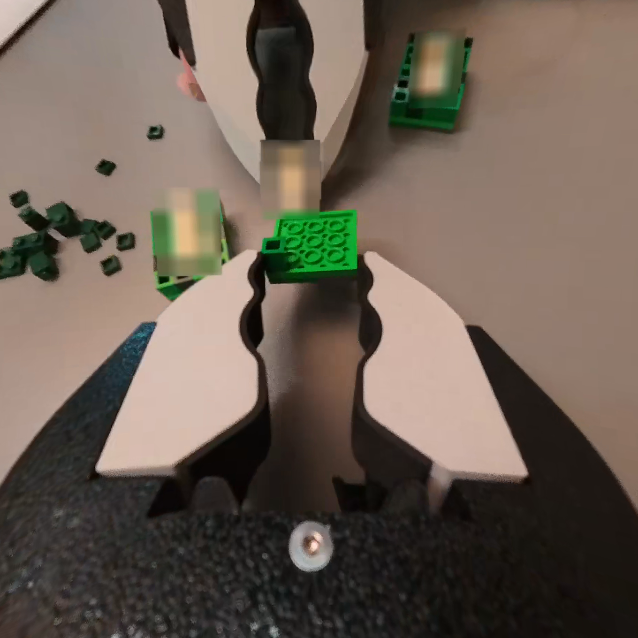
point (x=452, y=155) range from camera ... 18.2cm.
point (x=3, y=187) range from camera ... 20.0cm.
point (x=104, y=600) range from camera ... 4.7cm.
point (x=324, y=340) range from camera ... 15.8cm.
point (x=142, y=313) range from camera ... 16.8cm.
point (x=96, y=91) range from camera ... 21.9cm.
